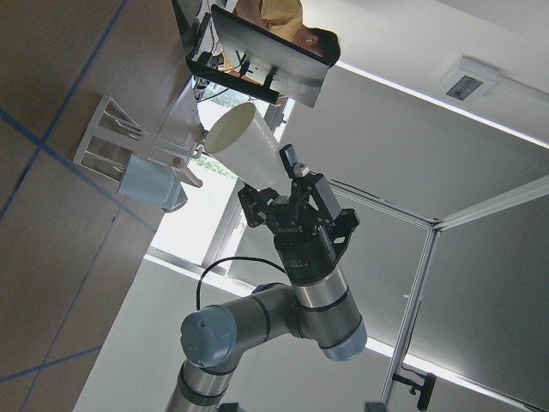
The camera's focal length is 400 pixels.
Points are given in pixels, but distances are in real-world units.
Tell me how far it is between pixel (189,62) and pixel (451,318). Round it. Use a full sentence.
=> The direct distance between pixel (189,62) and pixel (451,318) works out to 2.3 m.
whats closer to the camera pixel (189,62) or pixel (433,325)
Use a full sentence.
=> Of pixel (189,62) and pixel (433,325), nearest the camera position is pixel (189,62).
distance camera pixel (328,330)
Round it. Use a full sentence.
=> Judging by eye, pixel (328,330) is 0.5 m from the camera.
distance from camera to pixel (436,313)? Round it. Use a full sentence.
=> Relative to the camera, pixel (436,313) sits at a depth of 2.6 m.
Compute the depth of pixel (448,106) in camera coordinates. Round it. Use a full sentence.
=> Judging by eye, pixel (448,106) is 2.8 m from the camera.
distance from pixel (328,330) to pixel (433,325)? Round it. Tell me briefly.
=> Straight-line distance, pixel (328,330) to pixel (433,325): 2.3 m.
